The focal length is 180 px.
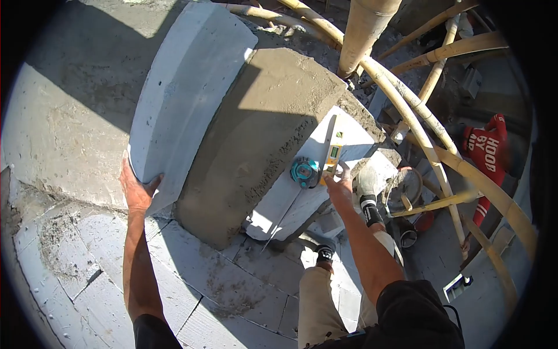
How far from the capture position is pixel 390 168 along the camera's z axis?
0.707m

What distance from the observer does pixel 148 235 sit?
0.545 metres

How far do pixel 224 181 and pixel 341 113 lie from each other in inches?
16.03

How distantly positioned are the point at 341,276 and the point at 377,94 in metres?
2.143

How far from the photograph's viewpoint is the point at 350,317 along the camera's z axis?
666 mm

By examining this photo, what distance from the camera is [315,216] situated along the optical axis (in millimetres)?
731

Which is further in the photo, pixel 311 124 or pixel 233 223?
pixel 233 223

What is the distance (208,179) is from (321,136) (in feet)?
1.232

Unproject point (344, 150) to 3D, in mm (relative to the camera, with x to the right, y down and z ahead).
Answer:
(224, -101, 510)

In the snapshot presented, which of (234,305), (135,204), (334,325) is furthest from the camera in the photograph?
(234,305)

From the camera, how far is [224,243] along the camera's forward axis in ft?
2.114

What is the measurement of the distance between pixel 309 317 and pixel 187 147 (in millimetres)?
649

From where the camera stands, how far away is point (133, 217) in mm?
323

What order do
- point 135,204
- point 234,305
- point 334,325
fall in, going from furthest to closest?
point 234,305, point 334,325, point 135,204

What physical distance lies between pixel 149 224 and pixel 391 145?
133.6 cm

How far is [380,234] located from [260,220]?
0.458 m

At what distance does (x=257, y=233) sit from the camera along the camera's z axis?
713mm

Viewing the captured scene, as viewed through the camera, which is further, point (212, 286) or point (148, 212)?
point (212, 286)

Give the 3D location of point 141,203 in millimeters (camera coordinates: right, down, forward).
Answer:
(-316, 51, 347)

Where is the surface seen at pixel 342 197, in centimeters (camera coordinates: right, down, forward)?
(18.1, 3.7, 43.2)

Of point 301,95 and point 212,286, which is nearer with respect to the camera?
point 301,95

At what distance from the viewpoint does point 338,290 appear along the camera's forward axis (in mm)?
813

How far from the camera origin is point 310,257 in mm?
937
